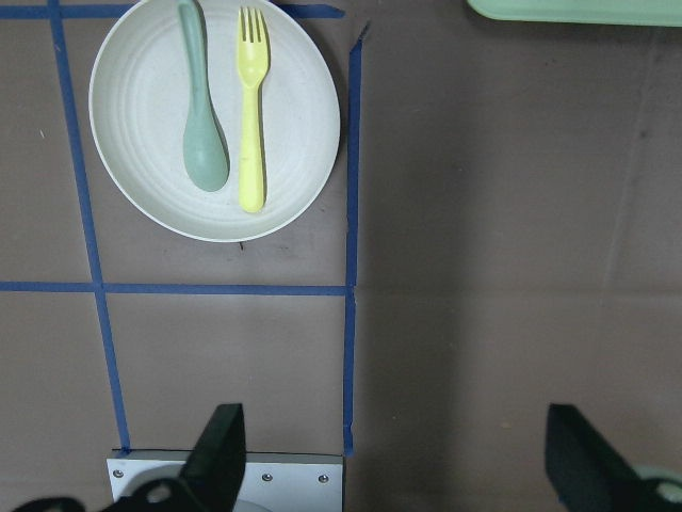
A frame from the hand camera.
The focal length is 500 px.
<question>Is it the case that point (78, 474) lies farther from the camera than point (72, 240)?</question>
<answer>yes</answer>
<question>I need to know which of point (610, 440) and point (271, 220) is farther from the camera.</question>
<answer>point (610, 440)</answer>
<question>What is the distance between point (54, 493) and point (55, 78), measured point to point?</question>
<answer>roughly 452 millimeters</answer>
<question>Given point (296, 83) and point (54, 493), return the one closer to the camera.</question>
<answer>point (296, 83)</answer>
